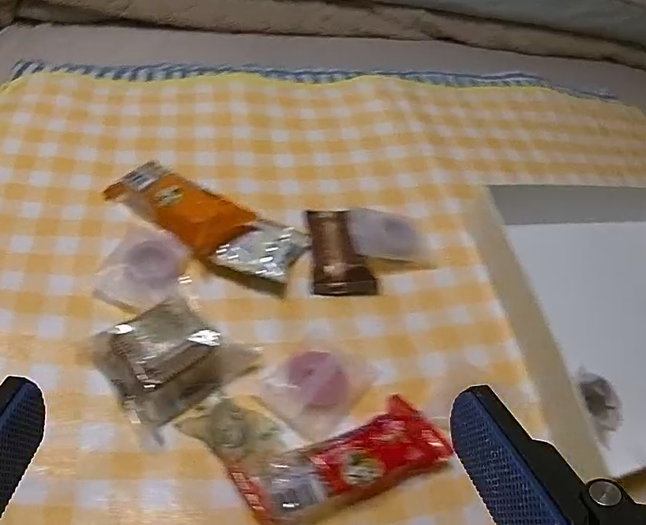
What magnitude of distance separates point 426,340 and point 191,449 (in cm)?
19.9

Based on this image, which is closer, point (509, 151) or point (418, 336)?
point (418, 336)

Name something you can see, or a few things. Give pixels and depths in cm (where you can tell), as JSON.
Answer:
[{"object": "orange sachet", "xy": [186, 208], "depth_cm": 44.2}, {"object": "brown bar", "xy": [340, 255], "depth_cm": 44.2}, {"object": "silver packet", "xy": [257, 255]}, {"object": "pink ring", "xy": [317, 377]}, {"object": "red foil snack packet", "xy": [372, 452], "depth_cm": 32.5}]

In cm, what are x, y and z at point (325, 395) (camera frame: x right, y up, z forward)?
(0.4, -9.7, 36.0)

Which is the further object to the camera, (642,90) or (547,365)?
(642,90)

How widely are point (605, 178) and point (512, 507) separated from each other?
0.552 meters

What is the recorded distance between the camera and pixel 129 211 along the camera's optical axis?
44.1cm

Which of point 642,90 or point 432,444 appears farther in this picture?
point 642,90

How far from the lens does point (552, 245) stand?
46.4cm

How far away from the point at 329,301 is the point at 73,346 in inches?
8.18

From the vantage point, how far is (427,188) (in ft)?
1.635

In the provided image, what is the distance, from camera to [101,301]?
1.246ft

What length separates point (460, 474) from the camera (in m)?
0.327

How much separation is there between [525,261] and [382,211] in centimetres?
14.6

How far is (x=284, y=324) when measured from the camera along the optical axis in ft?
1.292

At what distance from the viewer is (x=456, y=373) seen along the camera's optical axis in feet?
1.246

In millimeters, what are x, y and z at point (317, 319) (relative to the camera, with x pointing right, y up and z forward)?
(-4, -45, 402)

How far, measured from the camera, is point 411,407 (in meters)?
0.354
